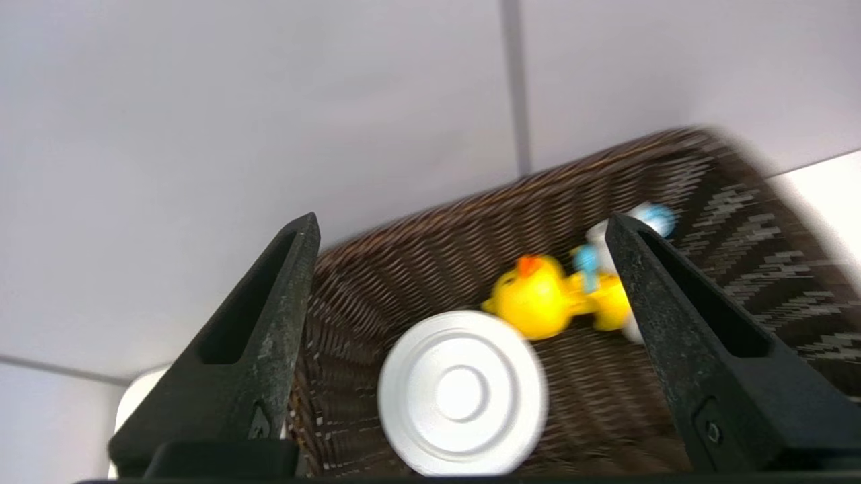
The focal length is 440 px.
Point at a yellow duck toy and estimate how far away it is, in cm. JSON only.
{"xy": [539, 298], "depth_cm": 28.8}
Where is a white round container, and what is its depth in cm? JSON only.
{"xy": [461, 397], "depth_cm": 28.7}
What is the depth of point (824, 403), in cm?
6.5
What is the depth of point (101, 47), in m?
0.157
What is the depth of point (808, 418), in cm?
6.3
